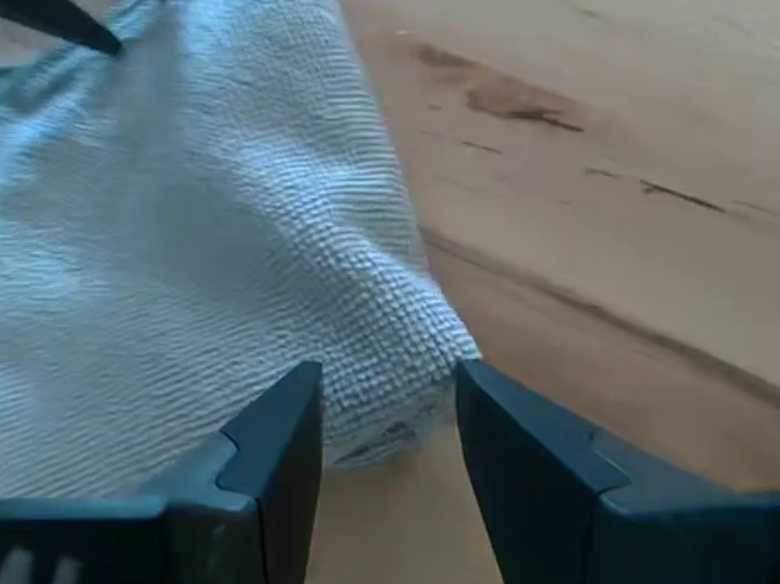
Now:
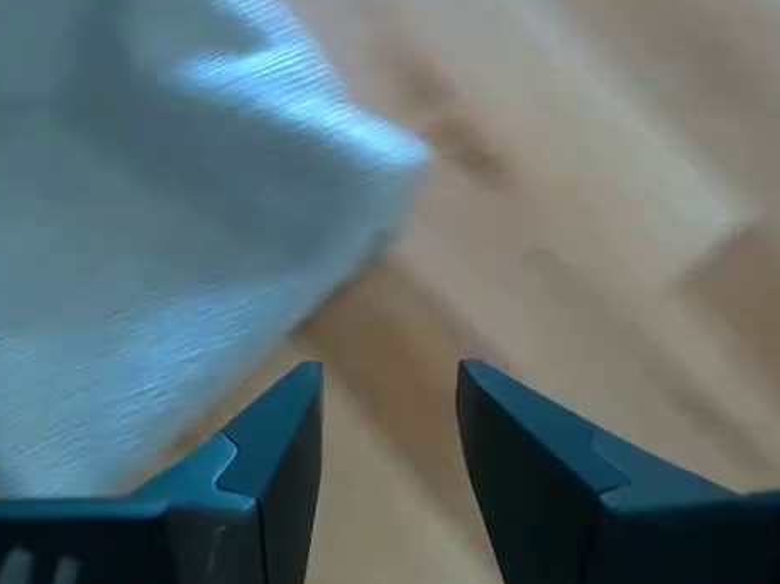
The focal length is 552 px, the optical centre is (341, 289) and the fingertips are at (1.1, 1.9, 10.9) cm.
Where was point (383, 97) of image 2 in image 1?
[405, 83]
